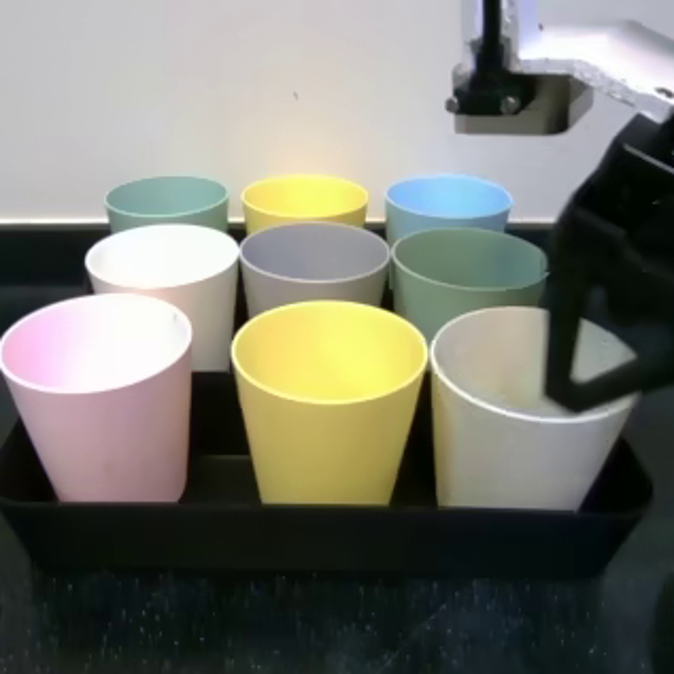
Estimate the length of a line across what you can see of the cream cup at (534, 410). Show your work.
Actual size ~ 8.5 cm
Edges: (534, 307), (534, 509)
Size in pixels = 509 - 307 = 202 px
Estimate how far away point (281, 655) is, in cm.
25.7
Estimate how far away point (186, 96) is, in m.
0.458
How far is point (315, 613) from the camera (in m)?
0.274
